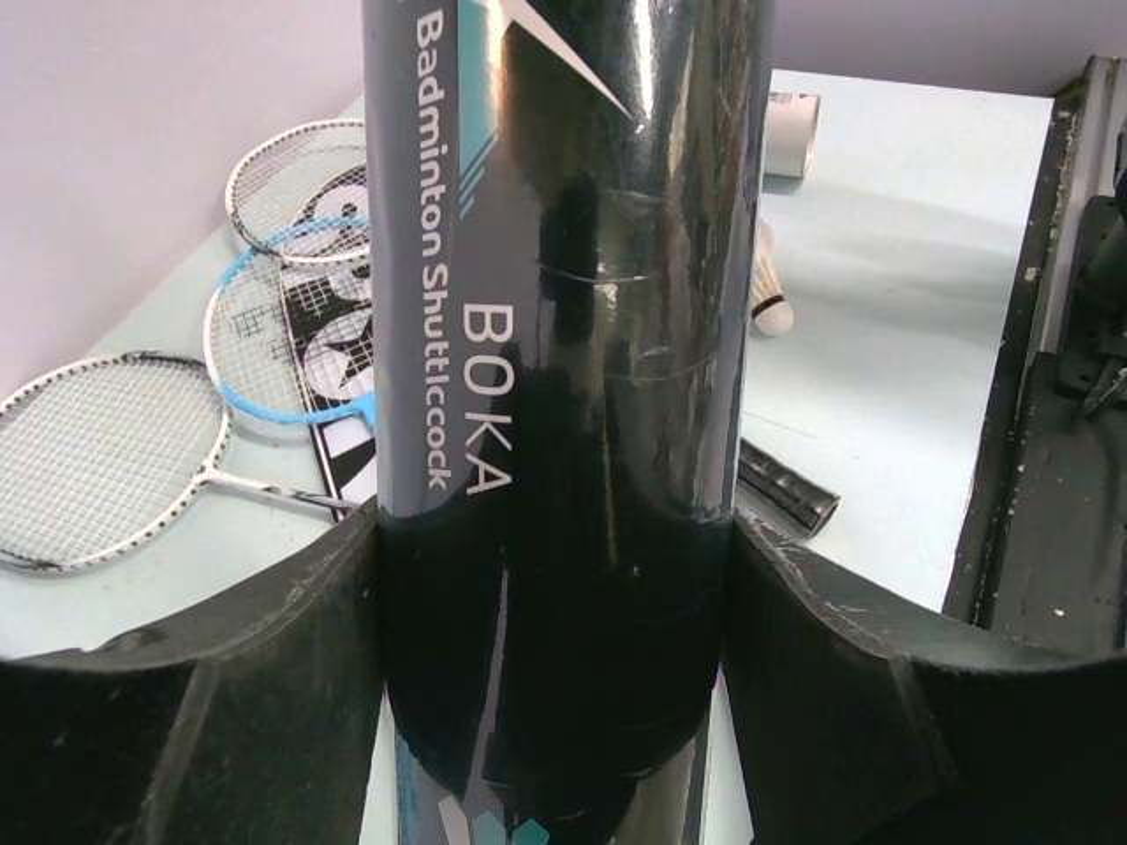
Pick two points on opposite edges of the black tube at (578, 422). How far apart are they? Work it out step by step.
Physical span ≈ 5.7 cm
Edges: (379, 422), (735, 422)
Apparent span = 735 − 379 = 356 px
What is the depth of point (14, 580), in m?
0.475
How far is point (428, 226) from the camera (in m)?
0.095
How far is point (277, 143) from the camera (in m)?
0.710
